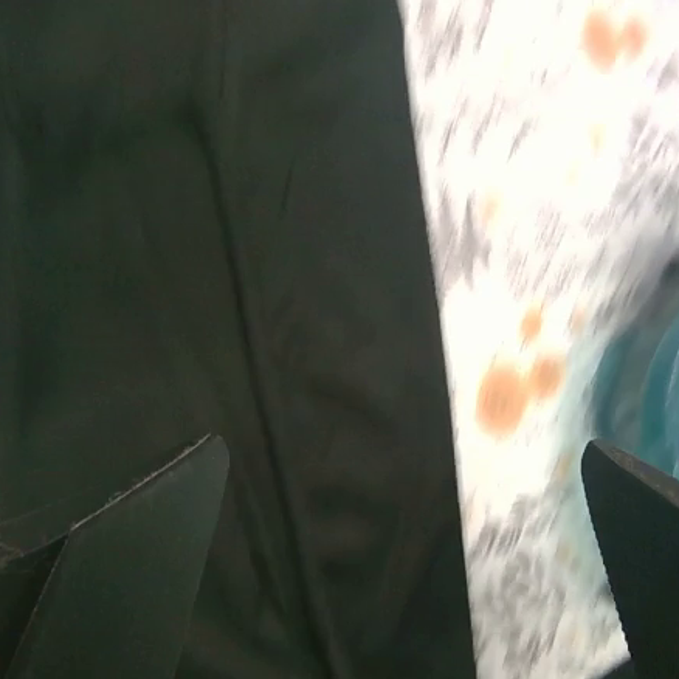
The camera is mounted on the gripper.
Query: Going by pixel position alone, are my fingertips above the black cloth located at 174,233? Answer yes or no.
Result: No.
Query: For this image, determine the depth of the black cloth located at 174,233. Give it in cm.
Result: 26.4 cm.
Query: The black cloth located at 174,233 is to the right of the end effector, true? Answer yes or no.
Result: no
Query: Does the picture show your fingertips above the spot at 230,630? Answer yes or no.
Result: Yes.
